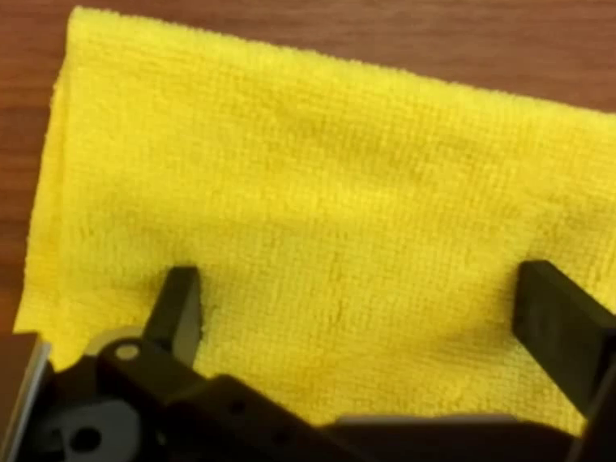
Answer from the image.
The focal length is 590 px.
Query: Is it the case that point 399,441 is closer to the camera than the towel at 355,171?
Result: Yes
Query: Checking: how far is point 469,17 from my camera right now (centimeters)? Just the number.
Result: 16.0
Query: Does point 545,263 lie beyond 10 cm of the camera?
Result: Yes
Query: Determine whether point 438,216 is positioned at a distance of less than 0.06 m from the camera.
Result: No
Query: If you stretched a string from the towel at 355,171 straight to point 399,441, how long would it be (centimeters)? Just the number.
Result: 7.8
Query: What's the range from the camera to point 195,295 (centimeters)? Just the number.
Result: 14.7
